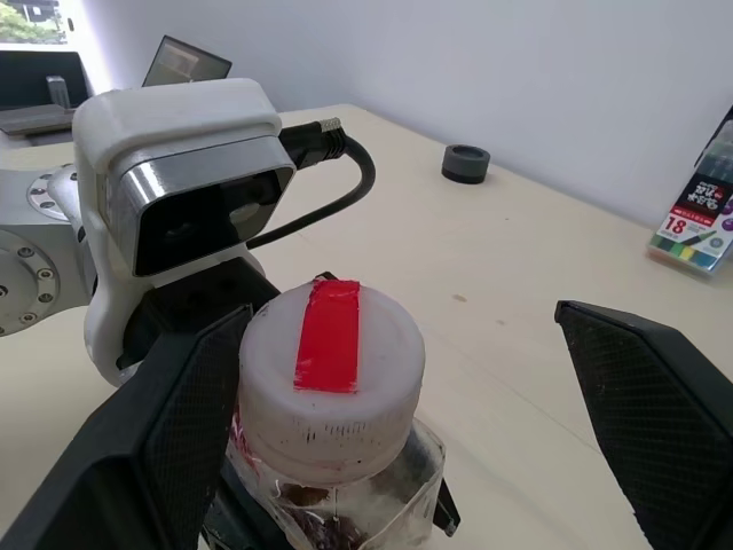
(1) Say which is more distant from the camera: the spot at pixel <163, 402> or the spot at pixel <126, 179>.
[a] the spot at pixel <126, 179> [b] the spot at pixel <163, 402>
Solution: a
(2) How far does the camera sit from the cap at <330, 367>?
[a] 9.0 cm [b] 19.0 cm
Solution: a
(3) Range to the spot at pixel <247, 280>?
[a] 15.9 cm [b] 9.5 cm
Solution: a
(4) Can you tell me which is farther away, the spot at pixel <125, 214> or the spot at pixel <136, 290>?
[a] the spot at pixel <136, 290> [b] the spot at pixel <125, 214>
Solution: a
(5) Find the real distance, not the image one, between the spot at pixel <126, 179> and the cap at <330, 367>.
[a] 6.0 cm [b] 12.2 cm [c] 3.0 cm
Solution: a
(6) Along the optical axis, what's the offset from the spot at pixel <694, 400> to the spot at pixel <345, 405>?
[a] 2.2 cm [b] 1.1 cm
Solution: a
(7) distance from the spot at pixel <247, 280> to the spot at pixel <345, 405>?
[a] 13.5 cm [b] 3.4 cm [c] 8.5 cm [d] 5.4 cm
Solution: c
